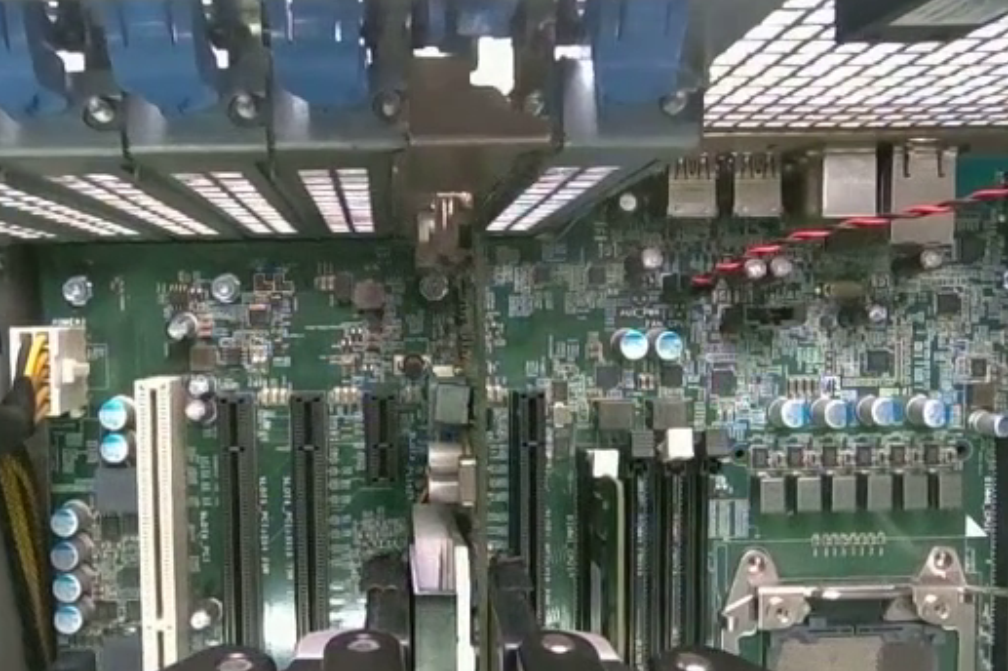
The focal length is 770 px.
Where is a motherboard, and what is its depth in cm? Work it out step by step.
Location: (743, 463)
Endpoints: (71, 417), (997, 481)
Size in the image = √((997 − 71)² + (481 − 417)²) = 928 px
Physical size ≈ 26.9 cm
Distance from the camera = focal length × physical size ÷ size in the image = 770 × 26.9 ÷ 928 = 22.3 cm
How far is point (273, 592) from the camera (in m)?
0.218
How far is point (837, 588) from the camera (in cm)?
21.8
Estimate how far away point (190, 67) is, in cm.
9.6
